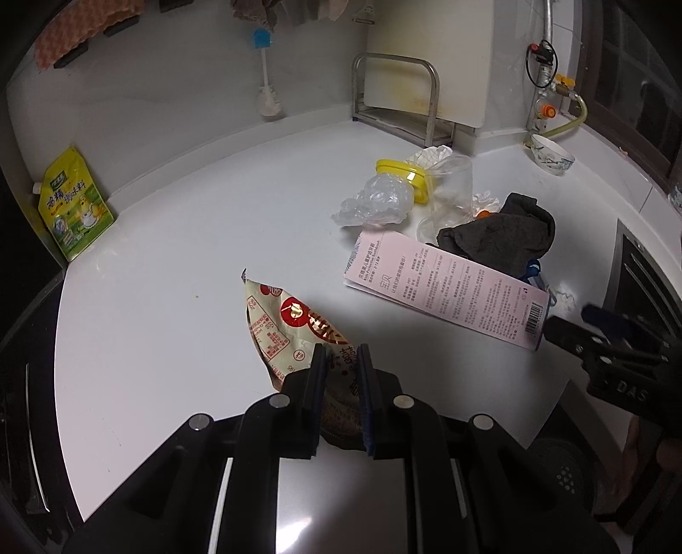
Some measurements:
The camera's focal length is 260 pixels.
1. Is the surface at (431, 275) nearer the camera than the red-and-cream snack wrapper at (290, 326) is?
no
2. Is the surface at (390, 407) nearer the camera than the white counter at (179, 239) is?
yes
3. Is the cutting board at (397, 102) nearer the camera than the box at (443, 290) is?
no
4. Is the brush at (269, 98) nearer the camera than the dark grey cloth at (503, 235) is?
no
